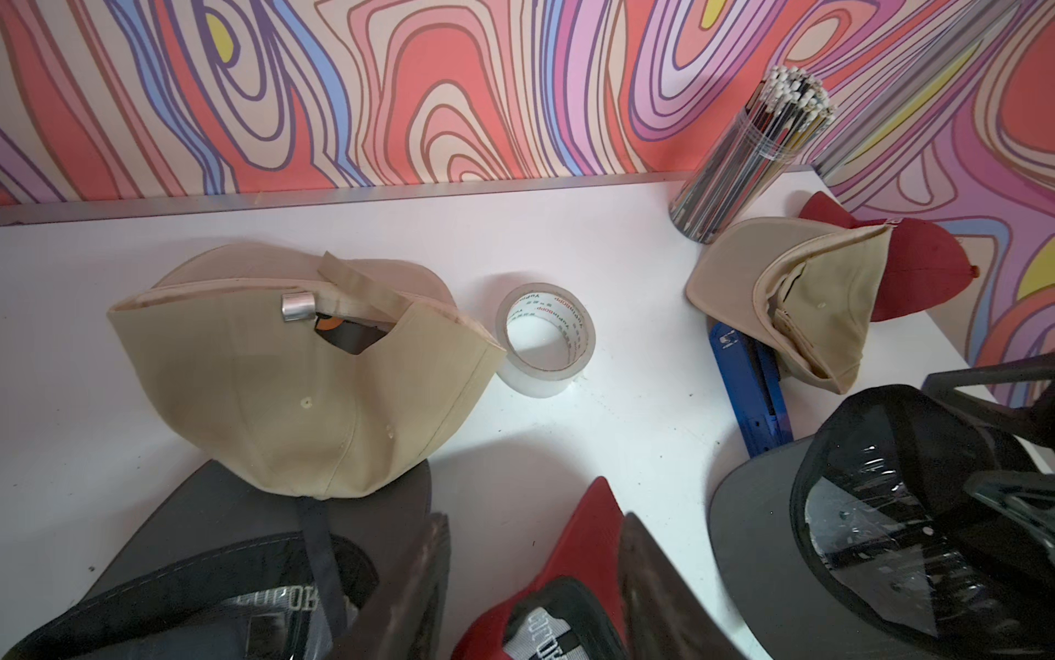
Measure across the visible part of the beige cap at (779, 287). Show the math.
Actual size ≈ 21.8 cm
Endpoints: (697, 266), (871, 311)
Size in pixels = sqrt((871 - 697)^2 + (311 - 266)^2) = 180 px
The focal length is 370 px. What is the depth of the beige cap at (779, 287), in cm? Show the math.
Depth = focal length * actual size / size in pixels = 370 * 21.8 / 180 = 44.8 cm
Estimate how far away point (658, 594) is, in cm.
6.7
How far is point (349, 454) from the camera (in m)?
0.265
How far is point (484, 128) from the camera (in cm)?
43.6
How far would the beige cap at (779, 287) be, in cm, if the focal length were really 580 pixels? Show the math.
Depth = focal length * actual size / size in pixels = 580 * 21.8 / 180 = 70.2 cm
